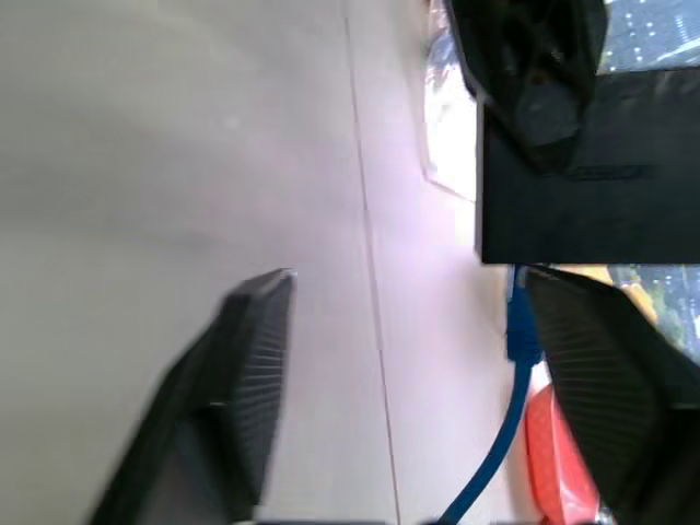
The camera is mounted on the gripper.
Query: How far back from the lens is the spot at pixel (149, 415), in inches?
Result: around 2.4 inches
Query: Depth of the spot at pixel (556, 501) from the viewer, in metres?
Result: around 0.355 metres
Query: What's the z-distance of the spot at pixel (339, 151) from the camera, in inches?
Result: around 10.3 inches
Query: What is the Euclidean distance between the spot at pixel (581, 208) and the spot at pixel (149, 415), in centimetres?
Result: around 10.1 centimetres
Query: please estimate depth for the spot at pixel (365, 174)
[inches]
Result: around 11.1 inches
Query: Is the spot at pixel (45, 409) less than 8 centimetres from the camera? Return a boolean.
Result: false
